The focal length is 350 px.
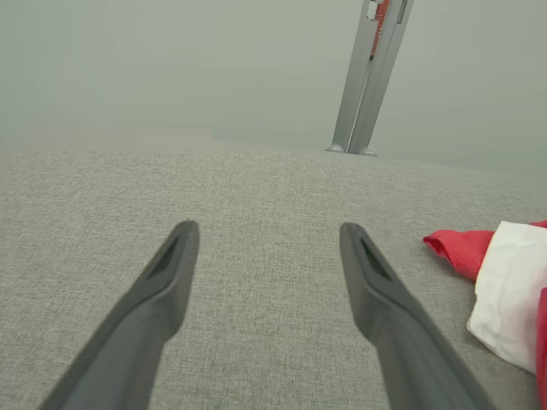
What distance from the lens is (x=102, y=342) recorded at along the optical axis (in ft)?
0.208

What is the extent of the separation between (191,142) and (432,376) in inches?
13.91

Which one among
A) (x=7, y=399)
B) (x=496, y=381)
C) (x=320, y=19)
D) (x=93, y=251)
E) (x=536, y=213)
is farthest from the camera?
(x=320, y=19)

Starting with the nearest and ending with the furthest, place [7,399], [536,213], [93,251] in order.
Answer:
1. [7,399]
2. [93,251]
3. [536,213]

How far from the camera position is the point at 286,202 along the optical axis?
0.947 ft

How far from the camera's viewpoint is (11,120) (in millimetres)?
705

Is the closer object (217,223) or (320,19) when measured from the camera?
(217,223)

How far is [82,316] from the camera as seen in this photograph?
0.602ft

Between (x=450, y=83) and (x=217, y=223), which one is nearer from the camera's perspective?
(x=217, y=223)

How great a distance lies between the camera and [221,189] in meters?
0.296

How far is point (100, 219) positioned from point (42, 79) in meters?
0.576

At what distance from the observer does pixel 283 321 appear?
0.637ft

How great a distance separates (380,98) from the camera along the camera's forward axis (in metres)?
0.652

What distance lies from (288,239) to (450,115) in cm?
55.3

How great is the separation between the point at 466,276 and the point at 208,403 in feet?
0.593

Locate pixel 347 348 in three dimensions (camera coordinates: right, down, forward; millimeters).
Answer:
(39, 76, 186)

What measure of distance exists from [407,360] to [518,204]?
33.9 cm

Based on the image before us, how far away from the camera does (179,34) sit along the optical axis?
602 millimetres

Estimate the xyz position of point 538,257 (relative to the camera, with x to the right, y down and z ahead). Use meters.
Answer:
(0.177, 0.035, 0.237)

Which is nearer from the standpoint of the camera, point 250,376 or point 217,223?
point 250,376

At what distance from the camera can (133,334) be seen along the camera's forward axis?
67 mm

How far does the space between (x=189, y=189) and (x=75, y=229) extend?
92 mm

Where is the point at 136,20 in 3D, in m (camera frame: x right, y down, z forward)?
(-0.235, -0.318, 0.591)
